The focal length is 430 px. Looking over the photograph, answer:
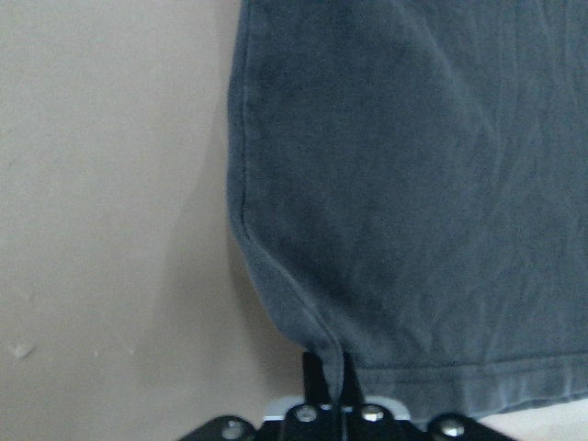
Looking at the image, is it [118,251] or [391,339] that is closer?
[118,251]

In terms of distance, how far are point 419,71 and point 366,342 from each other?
122 mm

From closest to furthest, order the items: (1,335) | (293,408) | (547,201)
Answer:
(293,408), (1,335), (547,201)

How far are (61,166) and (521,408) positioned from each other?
226 mm

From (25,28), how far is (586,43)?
25.9 centimetres

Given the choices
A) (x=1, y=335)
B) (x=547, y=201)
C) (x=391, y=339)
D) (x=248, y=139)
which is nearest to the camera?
(x=1, y=335)

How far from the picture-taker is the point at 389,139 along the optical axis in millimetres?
189

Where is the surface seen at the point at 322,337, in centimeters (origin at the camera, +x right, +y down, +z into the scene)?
(1.0, 4.3, 15.9)

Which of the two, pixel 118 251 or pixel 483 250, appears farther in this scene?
pixel 483 250

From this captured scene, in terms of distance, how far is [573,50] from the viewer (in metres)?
0.23

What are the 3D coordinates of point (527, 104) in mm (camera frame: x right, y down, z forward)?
(121, -61, 221)

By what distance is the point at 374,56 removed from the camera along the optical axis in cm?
18.5

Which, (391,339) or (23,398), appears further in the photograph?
(391,339)

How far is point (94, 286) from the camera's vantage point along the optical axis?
0.465 ft

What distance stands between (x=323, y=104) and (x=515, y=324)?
14.4 cm

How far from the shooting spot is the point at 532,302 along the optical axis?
21.6 cm

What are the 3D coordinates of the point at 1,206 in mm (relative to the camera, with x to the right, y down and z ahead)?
(-90, -5, 132)

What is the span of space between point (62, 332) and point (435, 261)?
0.15 m

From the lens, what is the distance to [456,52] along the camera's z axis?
0.20 m

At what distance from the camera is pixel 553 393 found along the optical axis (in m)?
0.21

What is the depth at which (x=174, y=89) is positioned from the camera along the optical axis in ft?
0.49

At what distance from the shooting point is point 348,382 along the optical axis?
0.14 meters
